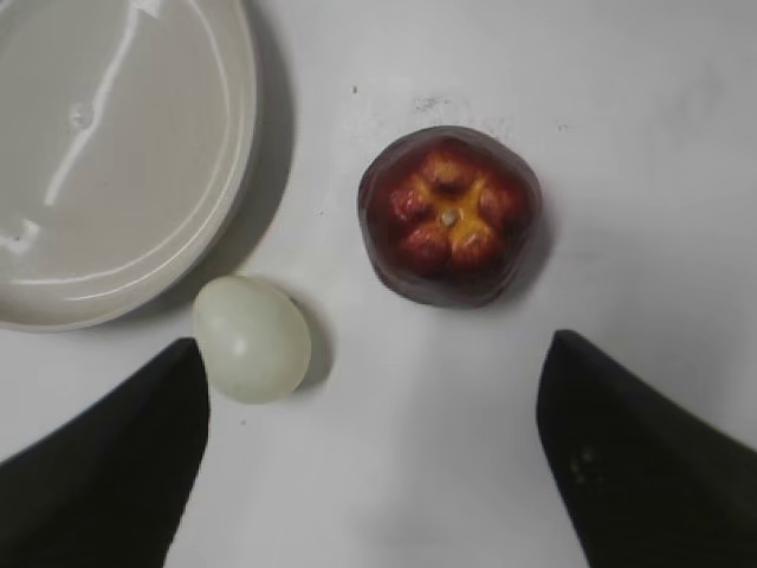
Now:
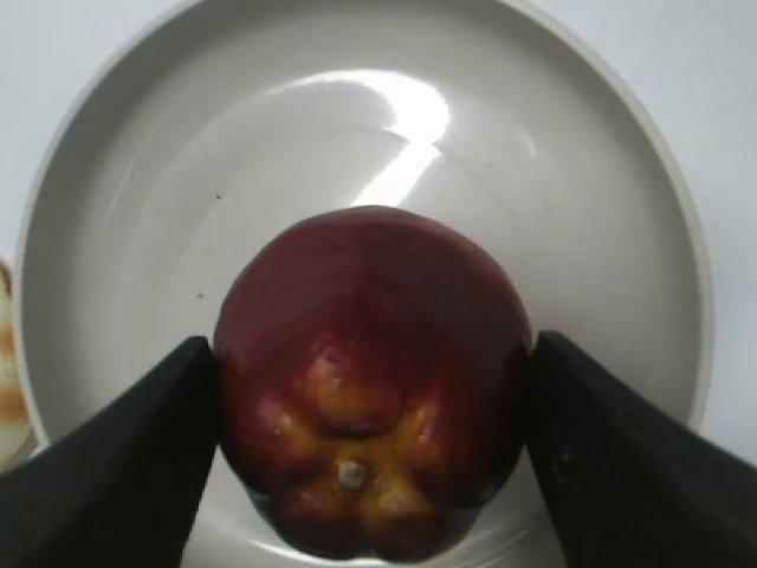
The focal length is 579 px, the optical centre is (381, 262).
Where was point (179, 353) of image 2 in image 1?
on the gripper
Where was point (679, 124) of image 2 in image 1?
out of view
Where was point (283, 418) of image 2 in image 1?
moved
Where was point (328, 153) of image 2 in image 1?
[33, 29]
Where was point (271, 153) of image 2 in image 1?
[2, 45]
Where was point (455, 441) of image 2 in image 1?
moved
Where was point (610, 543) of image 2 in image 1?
on the gripper
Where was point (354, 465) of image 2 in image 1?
moved
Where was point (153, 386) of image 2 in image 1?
on the gripper
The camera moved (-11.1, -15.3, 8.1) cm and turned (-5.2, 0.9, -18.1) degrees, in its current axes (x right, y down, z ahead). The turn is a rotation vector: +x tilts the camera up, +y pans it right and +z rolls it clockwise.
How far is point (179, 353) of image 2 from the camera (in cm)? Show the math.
In image 1: it moves with the camera, so can't triangulate
Depth by eye ≈ 10.9 cm
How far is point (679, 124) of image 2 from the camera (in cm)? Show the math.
In image 1: out of view, so can't triangulate
Depth by eye ≈ 17.5 cm
